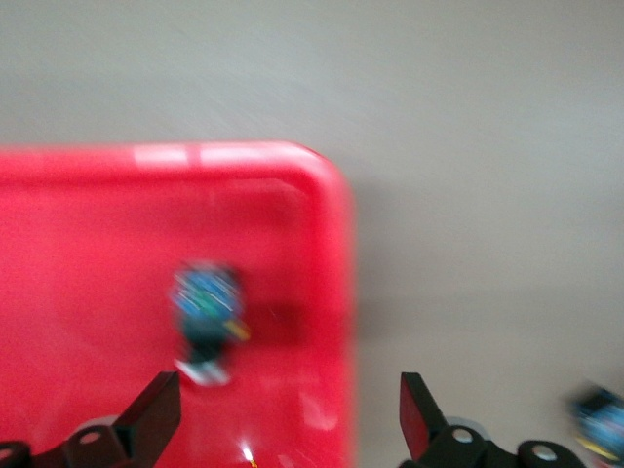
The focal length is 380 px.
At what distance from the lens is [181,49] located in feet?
0.738

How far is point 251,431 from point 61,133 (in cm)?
24.7

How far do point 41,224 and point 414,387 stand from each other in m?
0.240

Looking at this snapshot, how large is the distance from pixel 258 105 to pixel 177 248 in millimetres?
108

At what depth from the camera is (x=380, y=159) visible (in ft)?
0.852

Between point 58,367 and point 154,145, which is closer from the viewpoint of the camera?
point 154,145

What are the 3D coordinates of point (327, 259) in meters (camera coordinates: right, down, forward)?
(0.008, 0.014, 0.241)

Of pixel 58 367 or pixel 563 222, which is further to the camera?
pixel 563 222

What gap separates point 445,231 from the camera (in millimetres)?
280

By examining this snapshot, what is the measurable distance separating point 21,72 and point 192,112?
95mm

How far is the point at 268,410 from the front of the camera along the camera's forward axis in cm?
29.2

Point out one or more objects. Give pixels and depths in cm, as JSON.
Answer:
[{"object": "red button", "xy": [207, 318], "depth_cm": 24.4}, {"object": "red tray", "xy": [322, 195], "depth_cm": 23.4}]

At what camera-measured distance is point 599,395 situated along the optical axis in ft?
1.100

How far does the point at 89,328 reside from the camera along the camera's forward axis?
0.257 m

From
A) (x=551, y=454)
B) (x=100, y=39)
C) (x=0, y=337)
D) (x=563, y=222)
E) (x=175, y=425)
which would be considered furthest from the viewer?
(x=563, y=222)

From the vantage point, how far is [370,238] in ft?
0.894

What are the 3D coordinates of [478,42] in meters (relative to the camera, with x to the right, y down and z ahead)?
(0.109, -0.131, 0.251)

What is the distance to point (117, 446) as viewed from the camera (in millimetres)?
100
